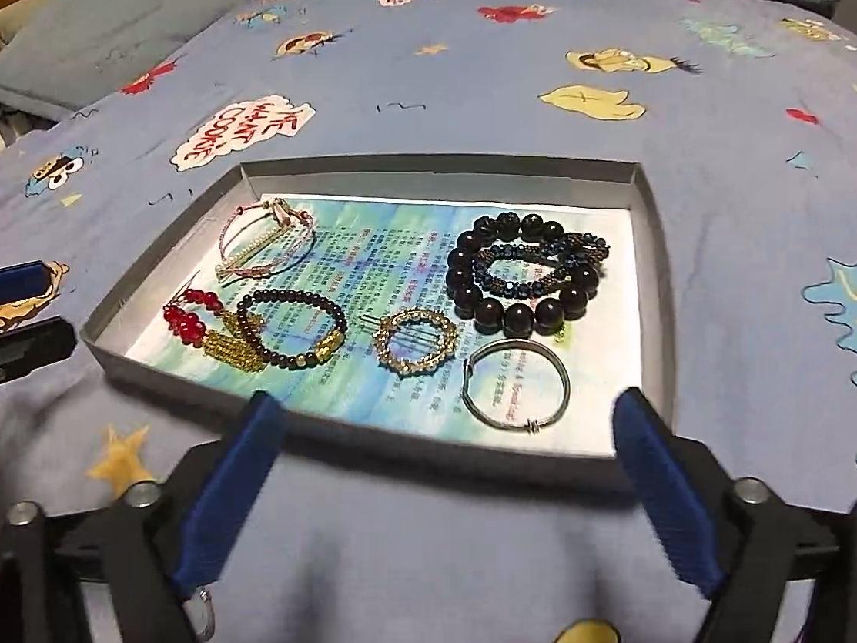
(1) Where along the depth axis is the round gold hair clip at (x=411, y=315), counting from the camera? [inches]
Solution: 9.4 inches
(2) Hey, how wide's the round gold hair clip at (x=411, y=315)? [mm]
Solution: 40 millimetres
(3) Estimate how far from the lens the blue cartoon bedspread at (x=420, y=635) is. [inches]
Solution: 5.2 inches
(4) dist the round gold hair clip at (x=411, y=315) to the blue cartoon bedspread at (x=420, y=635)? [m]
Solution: 0.152 metres
